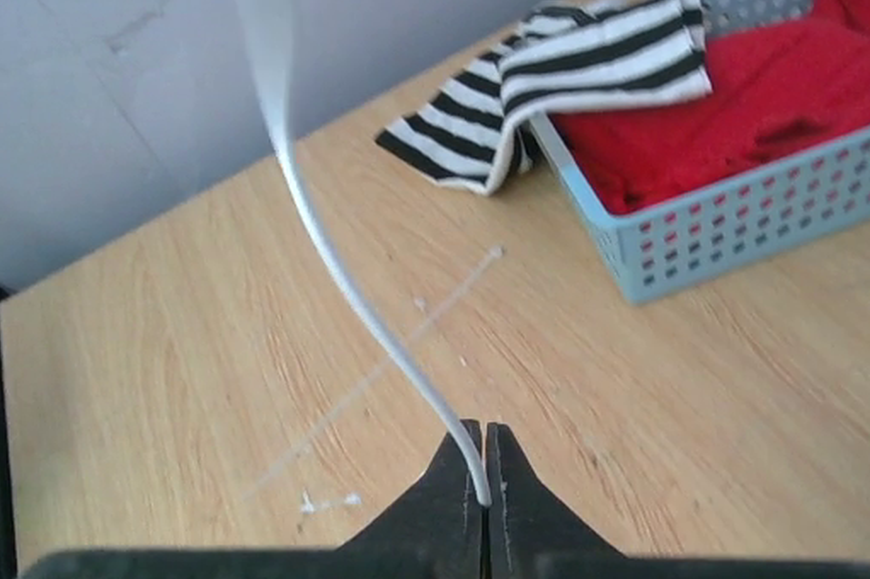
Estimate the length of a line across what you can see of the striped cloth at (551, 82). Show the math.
Actual size ≈ 27.2 cm
Opposite edges: (395, 154), (702, 13)
Size in the image = √((702 - 395)² + (154 - 13)²) = 338 px
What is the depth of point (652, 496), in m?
0.35
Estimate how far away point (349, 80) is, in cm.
69.9
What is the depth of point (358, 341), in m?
0.47
